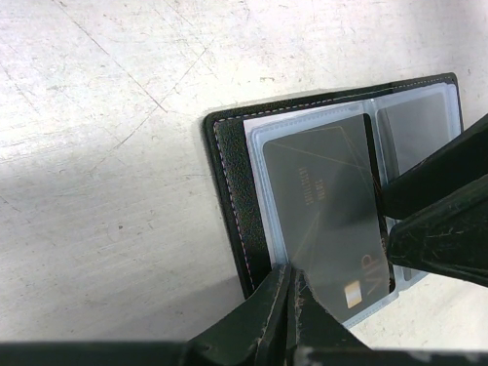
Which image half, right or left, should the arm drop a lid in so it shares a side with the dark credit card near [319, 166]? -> Right.
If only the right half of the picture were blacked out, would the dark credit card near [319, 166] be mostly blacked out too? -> Yes.
